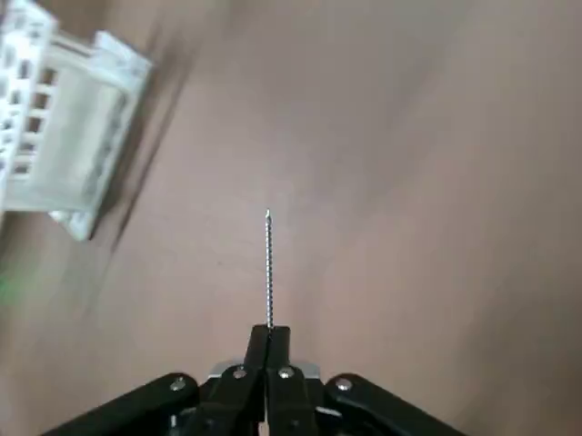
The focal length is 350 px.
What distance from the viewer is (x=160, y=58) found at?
0.35m

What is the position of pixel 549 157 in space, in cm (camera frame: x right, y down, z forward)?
(13.6, -3.3, 18.4)

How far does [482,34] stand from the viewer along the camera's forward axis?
0.20 metres

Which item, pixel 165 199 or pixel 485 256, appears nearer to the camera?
pixel 485 256

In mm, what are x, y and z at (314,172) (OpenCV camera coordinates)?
(16, -35, 258)

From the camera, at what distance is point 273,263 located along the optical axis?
0.901ft

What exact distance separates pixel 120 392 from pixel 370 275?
1.030 feet

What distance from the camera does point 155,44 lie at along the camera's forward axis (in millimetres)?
353

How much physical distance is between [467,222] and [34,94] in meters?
0.32

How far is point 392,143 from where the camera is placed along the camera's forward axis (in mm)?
228

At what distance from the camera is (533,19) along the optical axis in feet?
0.62

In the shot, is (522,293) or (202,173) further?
(202,173)

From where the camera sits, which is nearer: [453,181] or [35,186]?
[453,181]

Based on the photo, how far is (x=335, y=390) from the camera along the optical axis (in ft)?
0.33

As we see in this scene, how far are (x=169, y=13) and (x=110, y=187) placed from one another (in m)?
0.19

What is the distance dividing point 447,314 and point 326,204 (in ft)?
0.34

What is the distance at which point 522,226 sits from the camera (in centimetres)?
19.0
